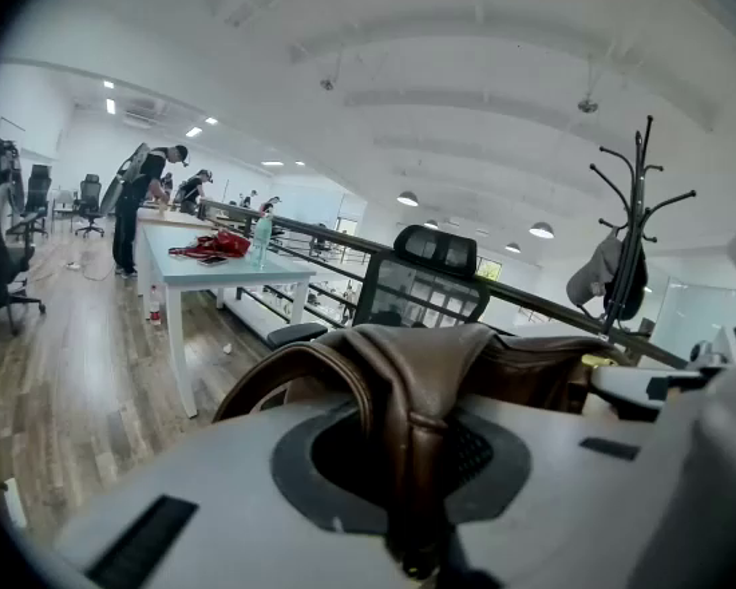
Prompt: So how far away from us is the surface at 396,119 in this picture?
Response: 2.961 m

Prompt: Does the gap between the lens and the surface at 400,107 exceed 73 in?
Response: yes

